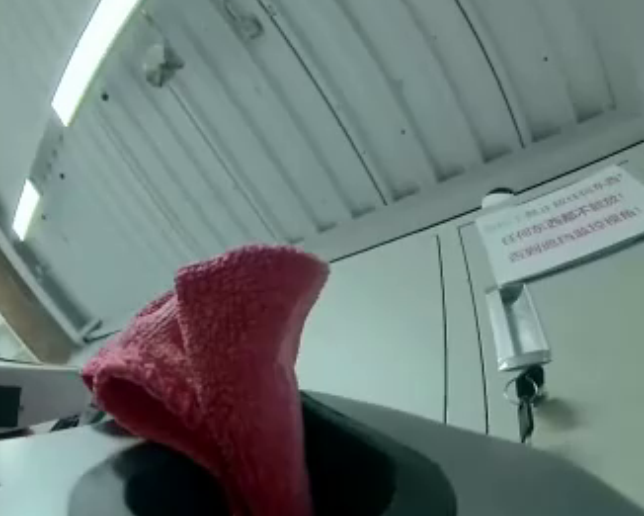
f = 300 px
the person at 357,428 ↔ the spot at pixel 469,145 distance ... Can't see any person.
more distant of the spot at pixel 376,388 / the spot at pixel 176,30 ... The spot at pixel 176,30.
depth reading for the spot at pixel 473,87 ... 1.2 m.
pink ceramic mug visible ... False.
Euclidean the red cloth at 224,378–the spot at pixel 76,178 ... 3.1 m.
